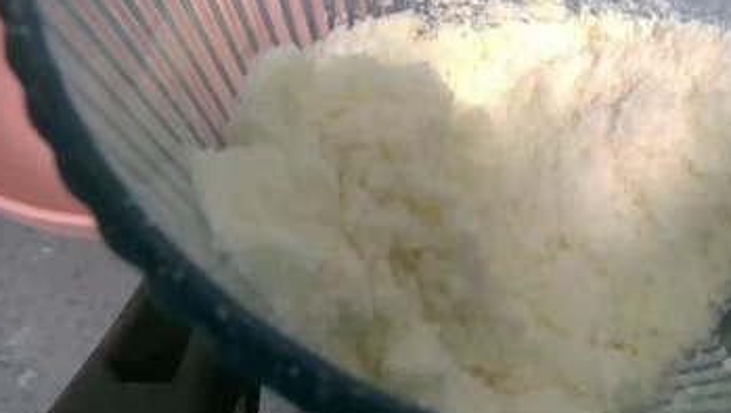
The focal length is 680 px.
Does point <9, 210> or point <13, 231> sit farther from the camera? Tell me briefly.

Point <13, 231> is farther.

So is point <30, 233> further from the camera than 55 centimeters, would you say?

Nope.

Is distance camera to point <38, 200> smaller than 15 centimeters?

Nope.

